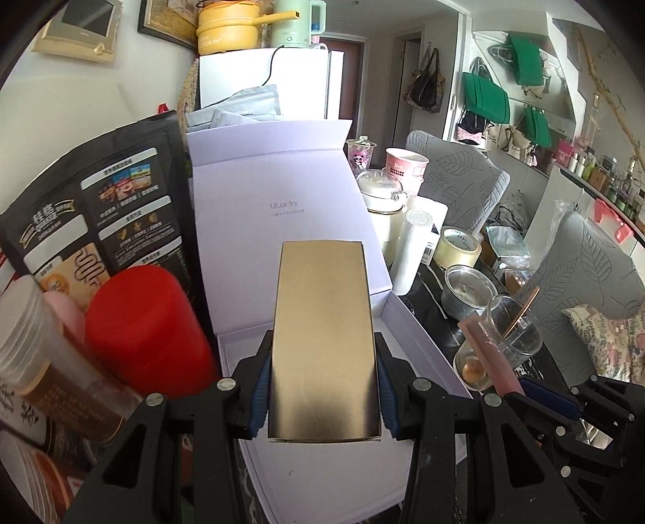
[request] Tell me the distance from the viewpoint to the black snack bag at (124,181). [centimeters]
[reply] Estimated at 17.0 cm.
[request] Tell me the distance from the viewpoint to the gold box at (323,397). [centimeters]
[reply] Estimated at 8.8 cm.
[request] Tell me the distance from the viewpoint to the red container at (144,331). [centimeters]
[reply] Estimated at 13.9 cm.
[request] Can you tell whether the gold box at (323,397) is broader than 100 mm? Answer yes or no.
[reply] no
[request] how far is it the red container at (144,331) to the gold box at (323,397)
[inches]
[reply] It's about 5.3 in.
